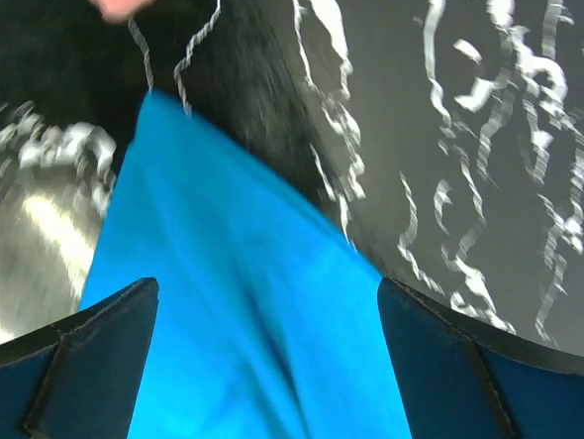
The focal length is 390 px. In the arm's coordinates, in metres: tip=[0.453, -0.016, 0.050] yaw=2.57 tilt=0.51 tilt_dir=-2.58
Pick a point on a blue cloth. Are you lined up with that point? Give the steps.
Blue cloth: pixel (268, 372)
Spot straight below the gripper: (251, 253)
Offset right in the image ≈ 0.008 m
Offset up in the image ≈ -0.076 m
Image right, in the arm's axes = (cos(yaw), sin(yaw)) = (cos(2.57), sin(2.57)) = (-0.841, 0.541)
Image up, in the arm's axes = (-sin(yaw), cos(yaw)) = (-0.541, -0.841)
Move = offset right × image right + offset up × image up = 0.008 × (-0.841, 0.541) + (-0.076) × (-0.541, -0.841) = (0.034, 0.068) m
New position = tip + move = (0.453, -0.016) + (0.034, 0.068) = (0.487, 0.052) m
Length of the move = √(0.034² + 0.068²) = 0.076 m
Lined up (within 0.02 m)? 0.076 ≥ 0.02, so no
